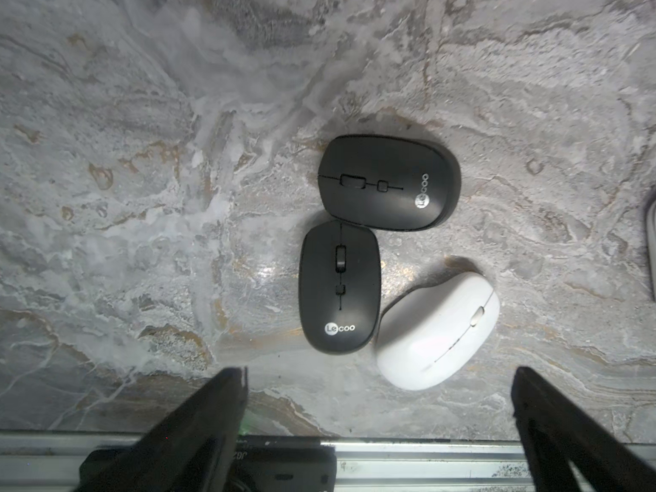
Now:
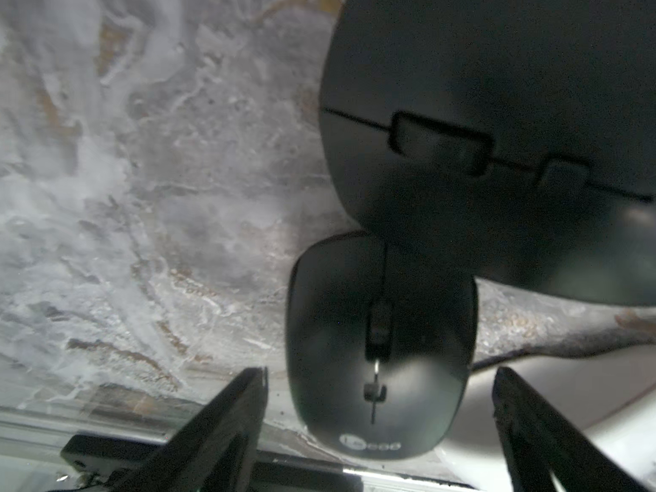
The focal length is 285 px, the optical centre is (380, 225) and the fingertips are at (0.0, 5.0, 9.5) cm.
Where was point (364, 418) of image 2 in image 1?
[336, 307]
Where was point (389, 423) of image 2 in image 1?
[348, 307]
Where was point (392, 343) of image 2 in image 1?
[346, 266]
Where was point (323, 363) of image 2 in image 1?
[317, 280]
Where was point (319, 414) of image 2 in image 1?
[313, 316]
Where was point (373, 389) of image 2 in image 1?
[339, 289]
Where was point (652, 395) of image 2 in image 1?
[457, 286]
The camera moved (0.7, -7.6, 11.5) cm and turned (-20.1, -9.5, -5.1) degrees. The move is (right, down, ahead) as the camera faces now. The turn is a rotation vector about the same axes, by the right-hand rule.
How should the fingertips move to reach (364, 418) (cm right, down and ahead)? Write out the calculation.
Match in image 1: (336, 307)
Lens distortion: small
With the camera's turn undone = (336, 307) rotated by (20.1, 9.5, 5.1) degrees = (382, 202)
Disparity in y = 202 - 418 = -216 px
Pixels from centre = 202 - 225 = -23 px
Depth = (focal length * move down - pixels from centre * move ahead) / disparity = (285 * (-7.6) - (-23) * 11.5) / (-216) = (-2166 - (-264.5)) / (-216) = -1901.5 / (-216) = 8.8 cm
Right of the camera ~ -0.5 cm
Down from the camera ~ 5.6 cm
From the fingertips = (right, down, depth) - fingertips = (-0.5, 5.6, 8.8) - (0.0, 5.0, 9.5) = (-0.5, 0.6, -0.7) cm
Would the fingertips close on that exact spot? yes
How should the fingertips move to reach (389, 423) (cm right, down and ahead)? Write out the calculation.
Match in image 1: (348, 307)
Lens distortion: small
With the camera's turn undone = (348, 307) rotated by (20.1, 9.5, 5.1) degrees = (394, 204)
Disparity in y = 204 - 423 = -219 px
Pixels from centre = 204 - 225 = -21 px
Depth = (focal length * move down - pixels from centre * move ahead) / disparity = (285 * (-7.6) - (-21) * 11.5) / (-219) = (-2166 - (-241.5)) / (-219) = -1924.5 / (-219) = 8.8 cm
Right of the camera ~ 0.3 cm
Down from the camera ~ 5.7 cm
From the fingertips = (right, down, depth) - fingertips = (0.3, 5.7, 8.8) - (0.0, 5.0, 9.5) = (0.3, 0.7, -0.7) cm
Would the fingertips close on that exact spot? yes
